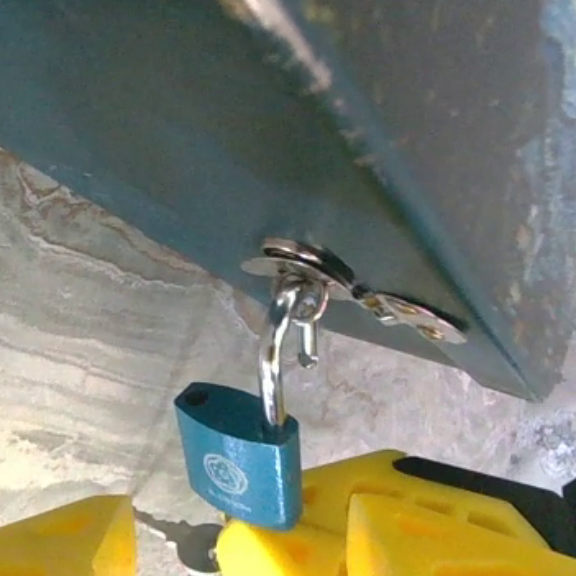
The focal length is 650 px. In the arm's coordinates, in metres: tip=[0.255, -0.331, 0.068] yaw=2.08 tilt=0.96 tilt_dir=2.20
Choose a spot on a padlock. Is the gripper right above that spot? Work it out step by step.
Padlock: pixel (237, 460)
Spot straight below the gripper: (13, 419)
Error right in the image ≈ 0.019 m
Error up in the image ≈ -0.005 m
Image right, in the arm's axes = (cos(yaw), sin(yaw)) = (cos(2.08), sin(2.08)) = (-0.487, 0.873)
Image up, in the arm's axes = (-sin(yaw), cos(yaw)) = (-0.873, -0.487)
Move = error right × image right + error up × image up = 0.019 × (-0.487, 0.873) + (-0.005) × (-0.873, -0.487) = (-0.005, 0.019) m
Goal = tip + move = (0.255, -0.331) + (-0.005, 0.019) = (0.250, -0.312) m
Length of the move = √((-0.005)² + 0.019²) = 0.01965 m
Lined up (within 0.02 m)? 0.01965 < 0.02, so yes
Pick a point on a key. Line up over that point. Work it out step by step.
Key: pixel (191, 550)
Spot straight below the gripper: (13, 419)
Error right in the image ≈ 0.050 m
Error up in the image ≈ -0.069 m
Image right, in the arm's axes = (cos(yaw), sin(yaw)) = (cos(2.08), sin(2.08)) = (-0.487, 0.873)
Image up, in the arm's axes = (-sin(yaw), cos(yaw)) = (-0.873, -0.487)
Move = error right × image right + error up × image up = 0.050 × (-0.487, 0.873) + (-0.069) × (-0.873, -0.487) = (0.036, 0.077) m
Goal = tip + move = (0.255, -0.331) + (0.036, 0.077) = (0.291, -0.254) m
Length of the move = √(0.036² + 0.077²) = 0.085 m
Lined up to begin with (within 0.02 m)? 0.085 ≥ 0.02, so no
